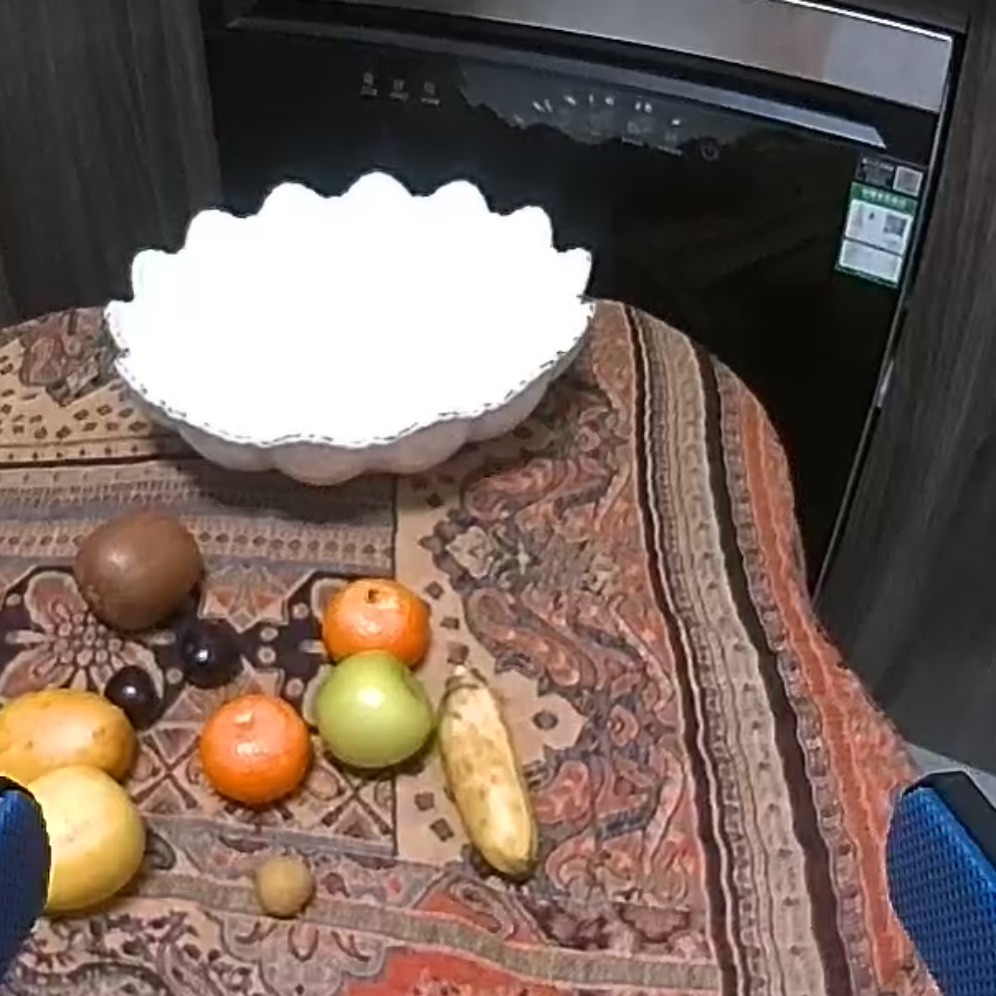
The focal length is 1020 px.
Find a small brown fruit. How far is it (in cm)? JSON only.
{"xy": [283, 887], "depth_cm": 36.4}
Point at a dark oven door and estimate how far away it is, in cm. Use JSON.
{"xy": [585, 141], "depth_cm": 68.1}
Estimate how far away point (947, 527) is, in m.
0.713
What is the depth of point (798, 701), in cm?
44.0
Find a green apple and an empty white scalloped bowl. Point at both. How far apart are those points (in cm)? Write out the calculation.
Green apple: pixel (374, 711), depth ≈ 40.2 cm
Empty white scalloped bowl: pixel (354, 339), depth ≈ 64.6 cm
Difference across the image ≈ 18.7 cm
Depth difference = 64.6 - 40.2 = 24.4 cm
Straight-line distance = sqrt(difference across the image^2 + depth difference^2) = sqrt(18.7^2 + 24.4^2) = 30.7 cm
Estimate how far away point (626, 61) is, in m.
0.628
